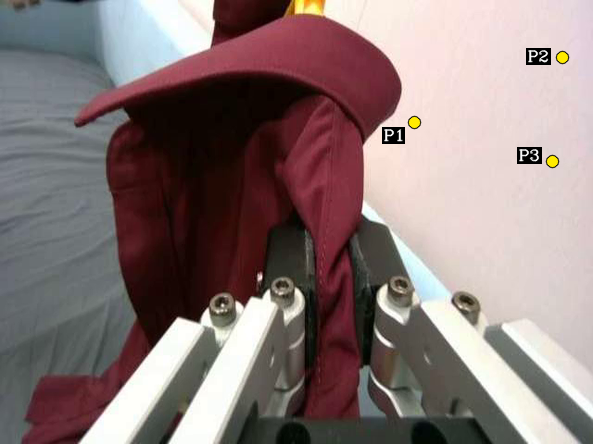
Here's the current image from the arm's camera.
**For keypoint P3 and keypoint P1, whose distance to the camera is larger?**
keypoint P1

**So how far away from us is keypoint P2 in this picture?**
Its depth is about 434 mm.

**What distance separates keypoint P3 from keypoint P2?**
My estimate is 112 mm.

